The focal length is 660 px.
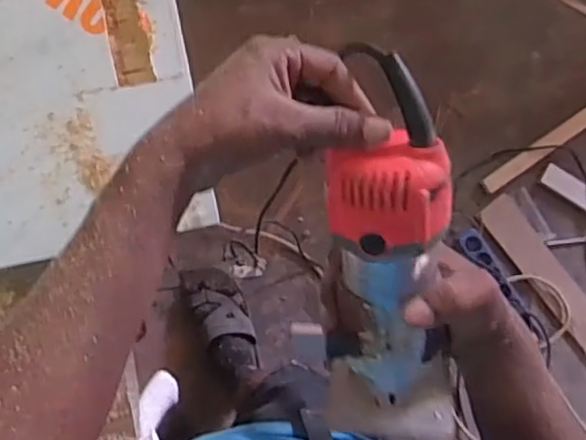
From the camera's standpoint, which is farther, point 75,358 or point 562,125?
point 562,125

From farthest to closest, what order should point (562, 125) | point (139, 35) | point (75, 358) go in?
point (562, 125)
point (139, 35)
point (75, 358)

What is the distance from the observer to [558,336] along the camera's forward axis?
1608mm

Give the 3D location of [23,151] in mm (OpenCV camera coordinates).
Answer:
(-241, -61, 571)

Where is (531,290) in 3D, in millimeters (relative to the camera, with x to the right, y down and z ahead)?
(563, 167, 1599)

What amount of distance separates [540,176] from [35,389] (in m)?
1.457

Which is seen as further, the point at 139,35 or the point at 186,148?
the point at 139,35

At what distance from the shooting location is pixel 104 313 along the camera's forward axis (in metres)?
0.340

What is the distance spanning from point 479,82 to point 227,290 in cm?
75.6

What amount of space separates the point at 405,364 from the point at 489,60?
4.079 ft

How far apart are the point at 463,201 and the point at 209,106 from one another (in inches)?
50.54

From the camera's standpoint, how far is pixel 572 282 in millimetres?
1614

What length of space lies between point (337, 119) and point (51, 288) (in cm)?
18.6

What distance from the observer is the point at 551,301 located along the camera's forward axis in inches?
63.31

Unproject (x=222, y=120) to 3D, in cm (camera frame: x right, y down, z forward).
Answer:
(-4.0, -5.5, 36.4)

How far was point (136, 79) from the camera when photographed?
1.994 feet

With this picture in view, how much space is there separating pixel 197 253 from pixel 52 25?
2.927 feet

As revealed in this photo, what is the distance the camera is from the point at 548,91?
1561 millimetres

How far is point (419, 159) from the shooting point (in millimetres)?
392

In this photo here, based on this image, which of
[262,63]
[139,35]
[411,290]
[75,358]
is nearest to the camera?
[75,358]

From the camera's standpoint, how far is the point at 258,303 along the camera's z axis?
146.2cm

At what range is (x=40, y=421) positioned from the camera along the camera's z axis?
0.317 m
